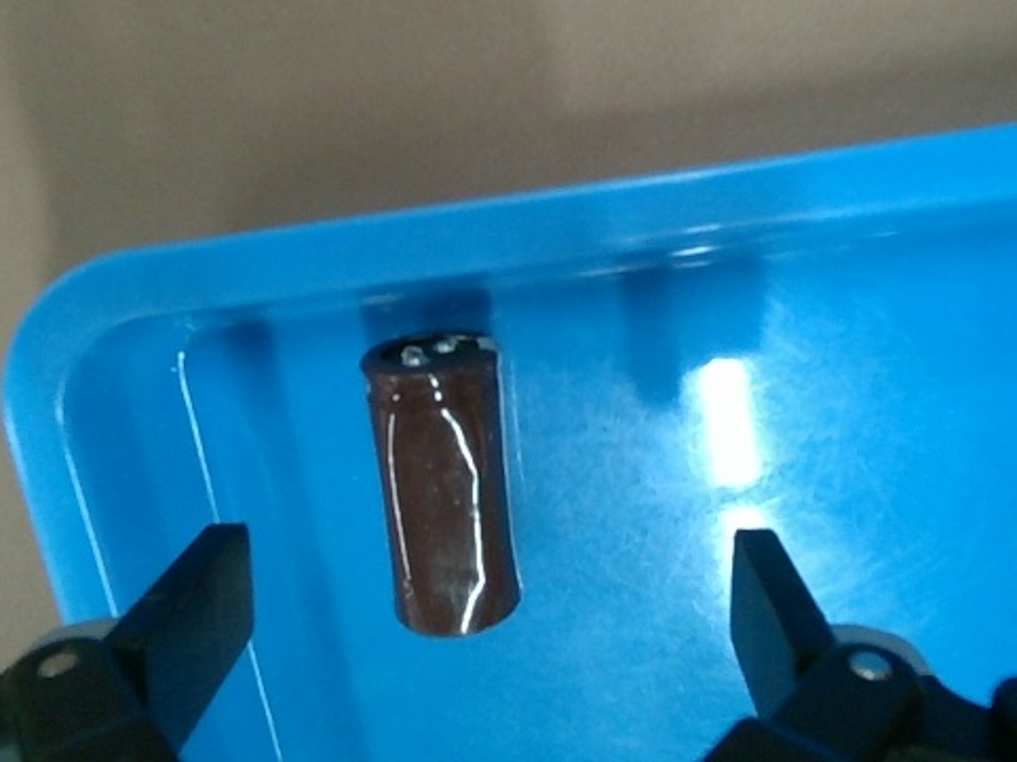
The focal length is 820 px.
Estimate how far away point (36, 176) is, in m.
0.188
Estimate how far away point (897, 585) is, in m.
0.200
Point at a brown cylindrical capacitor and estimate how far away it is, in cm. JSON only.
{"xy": [442, 480], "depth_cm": 16.8}
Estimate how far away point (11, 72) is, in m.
0.183
